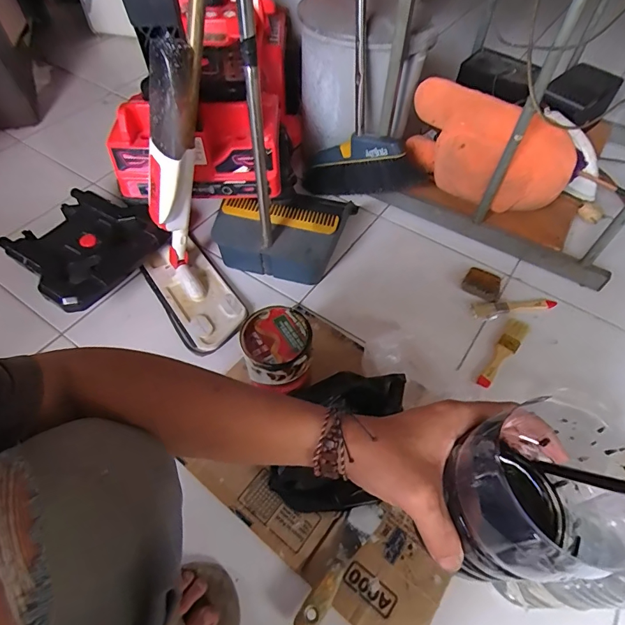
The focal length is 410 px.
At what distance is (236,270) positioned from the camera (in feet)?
2.668

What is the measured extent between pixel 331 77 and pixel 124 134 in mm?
417

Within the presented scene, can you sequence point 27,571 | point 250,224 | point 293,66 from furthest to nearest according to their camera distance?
1. point 293,66
2. point 250,224
3. point 27,571

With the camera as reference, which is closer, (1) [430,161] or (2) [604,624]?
(2) [604,624]

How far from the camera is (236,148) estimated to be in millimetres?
705

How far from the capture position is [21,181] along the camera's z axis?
1.039 m

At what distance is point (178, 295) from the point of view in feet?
2.532

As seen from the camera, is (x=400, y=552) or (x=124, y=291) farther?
(x=124, y=291)

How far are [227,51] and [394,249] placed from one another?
50.5cm

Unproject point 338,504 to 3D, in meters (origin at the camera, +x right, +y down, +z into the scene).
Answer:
(0.035, 0.256, 0.552)

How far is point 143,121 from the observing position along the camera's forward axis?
71.5 centimetres

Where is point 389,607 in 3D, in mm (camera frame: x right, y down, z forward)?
(93, 355, 497)

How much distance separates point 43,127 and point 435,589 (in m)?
1.402

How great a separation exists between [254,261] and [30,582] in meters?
0.638

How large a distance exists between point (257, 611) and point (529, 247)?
2.494ft

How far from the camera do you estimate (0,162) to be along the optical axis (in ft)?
3.491

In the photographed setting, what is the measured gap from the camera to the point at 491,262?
0.823 m

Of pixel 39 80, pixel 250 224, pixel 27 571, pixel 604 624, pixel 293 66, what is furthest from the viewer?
pixel 39 80

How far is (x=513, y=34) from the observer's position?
1.162m

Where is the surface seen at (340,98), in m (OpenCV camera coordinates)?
(0.056, -0.435, 0.840)

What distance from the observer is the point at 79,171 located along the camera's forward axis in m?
0.999

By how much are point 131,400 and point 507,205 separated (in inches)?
31.22

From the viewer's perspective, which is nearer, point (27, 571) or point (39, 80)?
point (27, 571)
